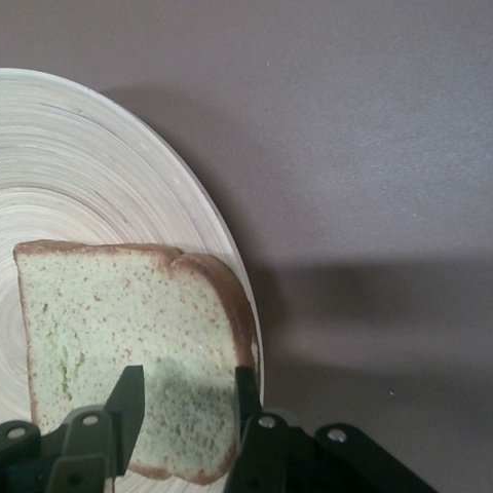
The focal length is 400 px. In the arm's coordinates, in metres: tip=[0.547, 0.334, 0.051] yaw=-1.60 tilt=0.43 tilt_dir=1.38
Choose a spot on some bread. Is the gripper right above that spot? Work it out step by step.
Bread: pixel (108, 307)
Going straight down, the gripper lands at: (197, 387)
Gap right in the image ~ -0.048 m
Gap up in the image ~ 0.031 m
Image right, in the arm's axes = (cos(yaw), sin(yaw)) = (cos(-1.60), sin(-1.60)) = (-0.029, -1.000)
Image up, in the arm's axes = (-sin(yaw), cos(yaw)) = (1.000, -0.029)
Move = gap right * image right + gap up * image up = -0.048 * (-0.029, -1.000) + 0.031 * (1.000, -0.029) = (0.032, 0.047) m
Goal = tip + move = (0.547, 0.334) + (0.032, 0.047) = (0.579, 0.381) m
Length of the move = sqrt(0.032**2 + 0.047**2) = 0.057 m
Lined up (within 0.02 m)? 0.057 >= 0.02, so no
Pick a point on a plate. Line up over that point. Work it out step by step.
Plate: pixel (5, 156)
Going straight down, the gripper lands at: (197, 387)
Gap right in the image ~ -0.127 m
Gap up in the image ~ 0.111 m
Image right, in the arm's axes = (cos(yaw), sin(yaw)) = (cos(-1.60), sin(-1.60)) = (-0.029, -1.000)
Image up, in the arm's axes = (-sin(yaw), cos(yaw)) = (1.000, -0.029)
Move = gap right * image right + gap up * image up = -0.127 * (-0.029, -1.000) + 0.111 * (1.000, -0.029) = (0.115, 0.124) m
Goal = tip + move = (0.547, 0.334) + (0.115, 0.124) = (0.662, 0.458) m
Length of the move = sqrt(0.115**2 + 0.124**2) = 0.169 m
Lined up to begin with (within 0.02 m)? 0.169 >= 0.02, so no
